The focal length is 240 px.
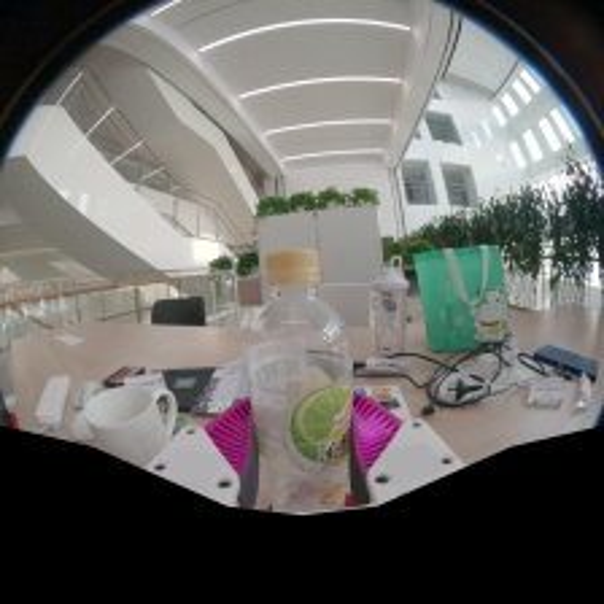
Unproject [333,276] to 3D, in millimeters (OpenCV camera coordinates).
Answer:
(381, -299, 2876)

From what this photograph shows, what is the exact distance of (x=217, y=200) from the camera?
599.0 cm

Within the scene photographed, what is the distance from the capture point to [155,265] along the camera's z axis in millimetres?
3576

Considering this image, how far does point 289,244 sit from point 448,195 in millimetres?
5997

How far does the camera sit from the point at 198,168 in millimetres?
5152

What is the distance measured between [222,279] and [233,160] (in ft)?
15.05

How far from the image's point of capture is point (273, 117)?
5355 mm

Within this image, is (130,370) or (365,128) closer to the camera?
(130,370)

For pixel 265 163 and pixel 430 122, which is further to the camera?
pixel 265 163

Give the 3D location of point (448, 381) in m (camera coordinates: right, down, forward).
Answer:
(0.264, 0.145, 0.345)

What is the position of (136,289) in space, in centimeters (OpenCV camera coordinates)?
(-283.1, -18.6, 329.5)

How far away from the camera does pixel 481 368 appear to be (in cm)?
34.5

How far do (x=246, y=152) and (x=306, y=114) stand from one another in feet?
7.71

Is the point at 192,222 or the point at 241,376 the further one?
the point at 192,222

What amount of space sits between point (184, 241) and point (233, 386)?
4.88 metres

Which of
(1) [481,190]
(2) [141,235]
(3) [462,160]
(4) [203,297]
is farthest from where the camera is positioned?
(3) [462,160]

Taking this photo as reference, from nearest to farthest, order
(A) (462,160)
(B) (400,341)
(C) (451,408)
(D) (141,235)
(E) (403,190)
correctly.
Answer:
(C) (451,408)
(B) (400,341)
(D) (141,235)
(A) (462,160)
(E) (403,190)

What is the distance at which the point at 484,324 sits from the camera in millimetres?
441

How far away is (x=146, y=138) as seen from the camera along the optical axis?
11.937 ft

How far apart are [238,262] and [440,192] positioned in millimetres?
6537

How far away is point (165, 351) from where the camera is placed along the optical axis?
655 mm

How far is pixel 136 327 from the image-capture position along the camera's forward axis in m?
1.07

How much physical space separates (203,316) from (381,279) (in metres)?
1.27
